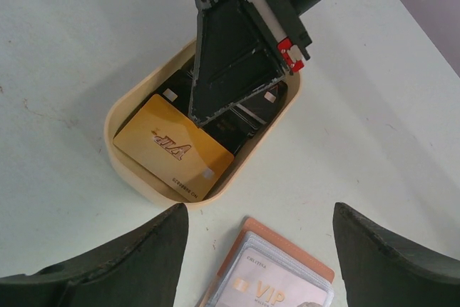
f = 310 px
Where should a robot be, left or right of the beige oval tray @ (145, 182), to pull it away from the side edge of the picture it's nearest?

Right.

Should someone behind the camera, looking the same way, grab the beige oval tray @ (145, 182) with their right or left hand if they want to reach across their body?

Right.

